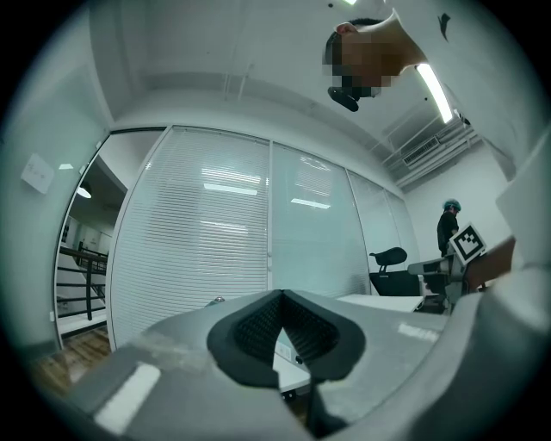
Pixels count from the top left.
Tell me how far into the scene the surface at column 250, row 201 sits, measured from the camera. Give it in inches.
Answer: 37.9 in.
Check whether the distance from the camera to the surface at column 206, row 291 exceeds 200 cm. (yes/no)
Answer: No.
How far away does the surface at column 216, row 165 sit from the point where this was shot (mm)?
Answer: 964 mm.
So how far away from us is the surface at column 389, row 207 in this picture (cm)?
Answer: 175.3 cm.
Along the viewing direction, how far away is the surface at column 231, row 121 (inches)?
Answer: 45.5 in.
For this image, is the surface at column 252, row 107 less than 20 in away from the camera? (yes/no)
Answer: No.
